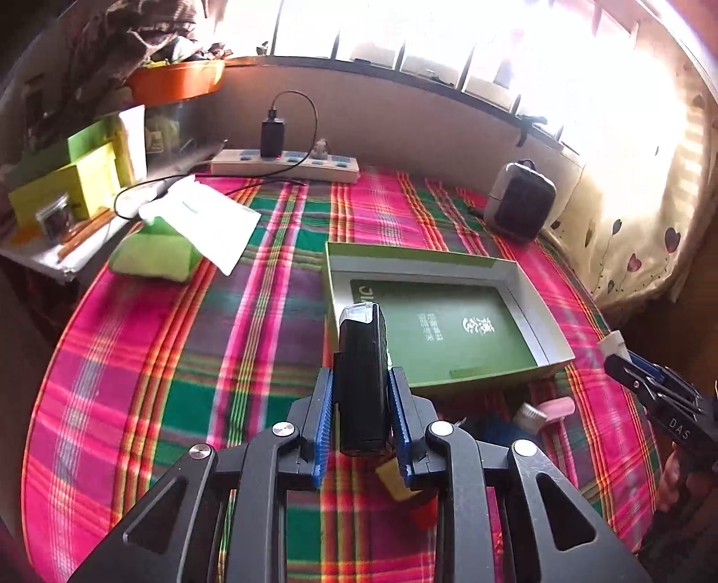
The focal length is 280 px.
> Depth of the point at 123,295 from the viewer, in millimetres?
Roughly 197mm from the viewpoint.
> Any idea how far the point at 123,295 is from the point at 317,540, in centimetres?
Just about 26.5cm.
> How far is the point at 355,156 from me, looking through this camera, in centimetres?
Roughly 55.4cm from the viewpoint.
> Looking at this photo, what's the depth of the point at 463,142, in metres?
Roughly 0.510m.
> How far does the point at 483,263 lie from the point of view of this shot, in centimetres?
About 30.1cm from the camera.
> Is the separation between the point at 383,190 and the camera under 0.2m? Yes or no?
no
